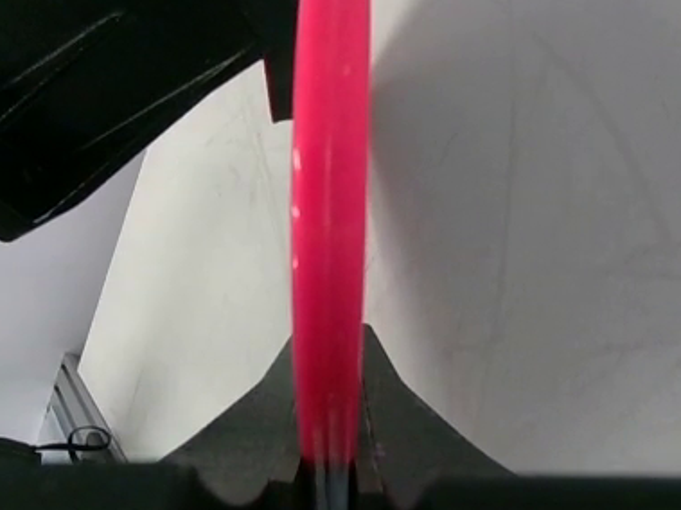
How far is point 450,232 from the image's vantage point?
0.365 meters

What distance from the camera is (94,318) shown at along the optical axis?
0.858m

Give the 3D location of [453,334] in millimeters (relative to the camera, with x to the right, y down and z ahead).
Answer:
(55, 39, 344)

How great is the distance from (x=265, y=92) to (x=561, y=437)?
41.2 cm

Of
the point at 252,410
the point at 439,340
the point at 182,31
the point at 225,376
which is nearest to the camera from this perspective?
the point at 252,410

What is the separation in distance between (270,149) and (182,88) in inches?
16.11

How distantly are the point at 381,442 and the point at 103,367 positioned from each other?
0.756 m

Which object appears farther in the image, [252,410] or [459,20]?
[459,20]

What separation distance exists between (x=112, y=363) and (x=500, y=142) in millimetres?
548

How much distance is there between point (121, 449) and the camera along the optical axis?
2.202ft

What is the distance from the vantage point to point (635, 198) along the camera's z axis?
281 mm

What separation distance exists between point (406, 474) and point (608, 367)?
0.222m

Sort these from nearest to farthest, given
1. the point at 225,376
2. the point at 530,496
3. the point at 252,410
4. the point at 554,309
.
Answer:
the point at 530,496 < the point at 252,410 < the point at 554,309 < the point at 225,376

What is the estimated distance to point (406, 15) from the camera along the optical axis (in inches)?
17.66

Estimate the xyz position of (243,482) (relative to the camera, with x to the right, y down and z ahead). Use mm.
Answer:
(-10, 23, 69)

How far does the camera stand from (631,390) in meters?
0.262

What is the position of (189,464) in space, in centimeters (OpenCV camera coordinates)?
(-1.7, 2.3, 7.7)

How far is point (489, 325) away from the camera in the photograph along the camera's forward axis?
1.074 ft

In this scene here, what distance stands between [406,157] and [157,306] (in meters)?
0.365

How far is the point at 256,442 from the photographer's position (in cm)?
8.4

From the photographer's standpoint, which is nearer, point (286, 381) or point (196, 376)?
point (286, 381)

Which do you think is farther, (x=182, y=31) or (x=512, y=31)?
(x=512, y=31)

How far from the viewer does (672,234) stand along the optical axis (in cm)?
26.4
